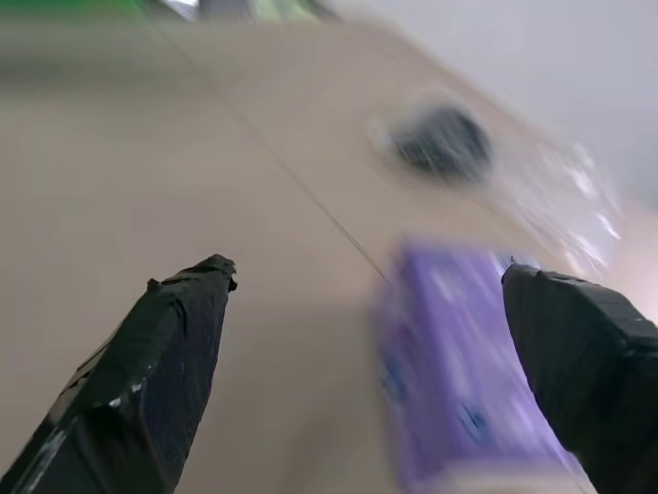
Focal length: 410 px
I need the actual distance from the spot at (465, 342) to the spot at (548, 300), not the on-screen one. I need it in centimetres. Around 12.5 centimetres.
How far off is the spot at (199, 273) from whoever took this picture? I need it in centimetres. Around 9.0 centimetres.
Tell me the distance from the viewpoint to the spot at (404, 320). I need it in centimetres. Around 22.8 centimetres.
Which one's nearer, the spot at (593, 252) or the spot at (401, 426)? The spot at (401, 426).
